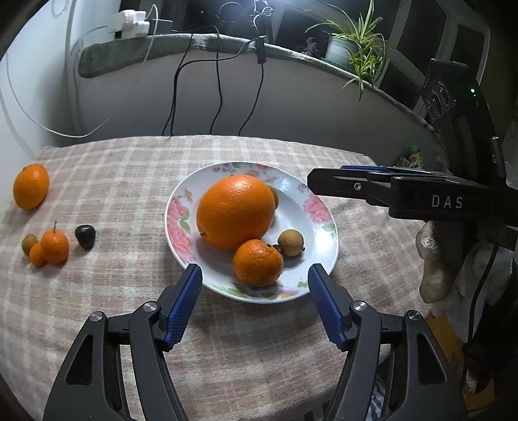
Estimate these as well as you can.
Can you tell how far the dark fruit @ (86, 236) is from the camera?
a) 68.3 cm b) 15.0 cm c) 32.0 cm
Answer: b
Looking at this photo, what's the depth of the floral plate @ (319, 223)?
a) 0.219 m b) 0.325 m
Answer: a
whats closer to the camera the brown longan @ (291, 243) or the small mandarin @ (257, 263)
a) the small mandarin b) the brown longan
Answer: a
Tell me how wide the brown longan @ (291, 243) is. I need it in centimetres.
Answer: 2.4 cm.
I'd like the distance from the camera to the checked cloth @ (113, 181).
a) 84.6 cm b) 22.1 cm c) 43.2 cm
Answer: b
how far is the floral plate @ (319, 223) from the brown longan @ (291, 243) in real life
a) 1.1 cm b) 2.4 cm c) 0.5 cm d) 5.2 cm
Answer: d
